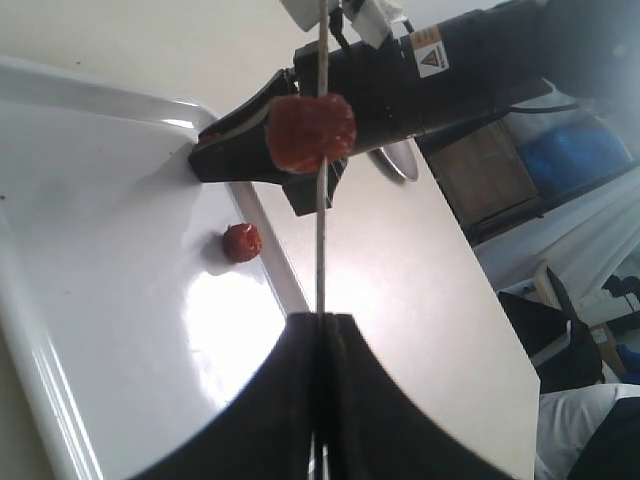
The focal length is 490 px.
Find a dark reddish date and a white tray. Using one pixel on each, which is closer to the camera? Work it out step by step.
Dark reddish date: at (307, 127), depth ≈ 11.6 cm
White tray: at (136, 332), depth ≈ 23.0 cm
Depths: 11.6 < 23.0
Closer: dark reddish date
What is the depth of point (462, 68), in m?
0.247
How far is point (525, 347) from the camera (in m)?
1.226
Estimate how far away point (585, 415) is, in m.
1.028
